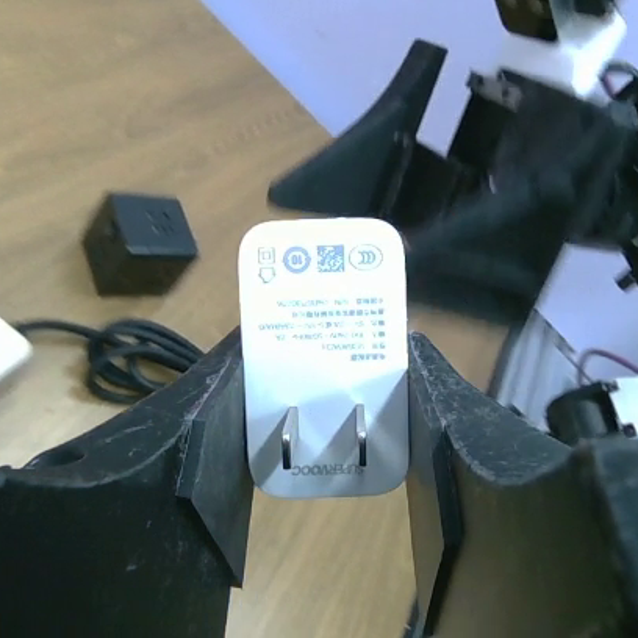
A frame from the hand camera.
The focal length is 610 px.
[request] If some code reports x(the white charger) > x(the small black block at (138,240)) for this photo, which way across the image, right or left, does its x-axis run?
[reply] right
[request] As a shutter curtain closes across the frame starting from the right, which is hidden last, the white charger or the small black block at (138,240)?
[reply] the small black block
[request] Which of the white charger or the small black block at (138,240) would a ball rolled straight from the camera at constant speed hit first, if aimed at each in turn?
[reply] the white charger
